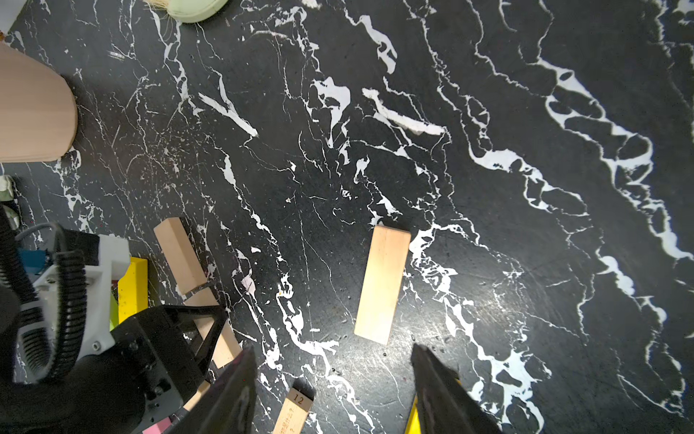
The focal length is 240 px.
Q: What's the along-axis gap between the gripper tips and the plain tan wooden block at (389, 249) in inches?
A: Roughly 4.0 inches ahead of the tips.
Q: How far are the pincers' tips from the yellow block at (133, 282) in inches?
A: The fingertips are 11.7 inches from the yellow block at (133, 282).
Q: How much left-right adjustment before the fingers are lined up with the plain tan wooden block at (389, 249) in inches?
A: Probably 1.6 inches right.
